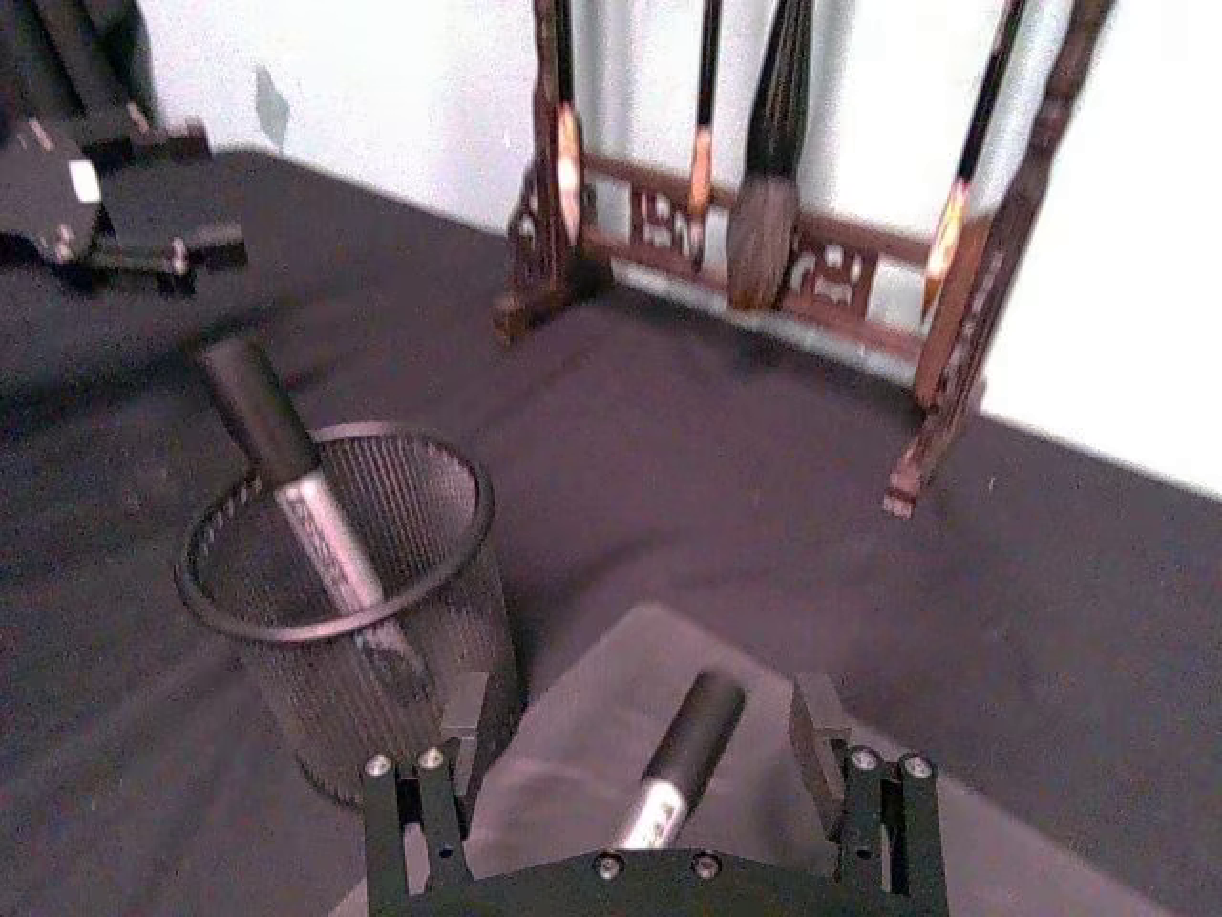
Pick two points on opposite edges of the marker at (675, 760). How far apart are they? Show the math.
True size ≈ 1.9 cm
Endpoints: (656, 751), (710, 778)
Apparent size = √((710 − 656)² + (778 − 751)²) = 60 px
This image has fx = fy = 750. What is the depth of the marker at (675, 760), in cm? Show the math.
Distance = focal length × true size ÷ apparent size = 750 × 1.9 ÷ 60 = 23.8 cm
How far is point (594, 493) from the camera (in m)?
0.36
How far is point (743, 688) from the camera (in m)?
0.27
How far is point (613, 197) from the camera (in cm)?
47.9
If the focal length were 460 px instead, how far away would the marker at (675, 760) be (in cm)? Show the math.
Distance = focal length × true size ÷ apparent size = 460 × 1.9 ÷ 60 = 14.6 cm
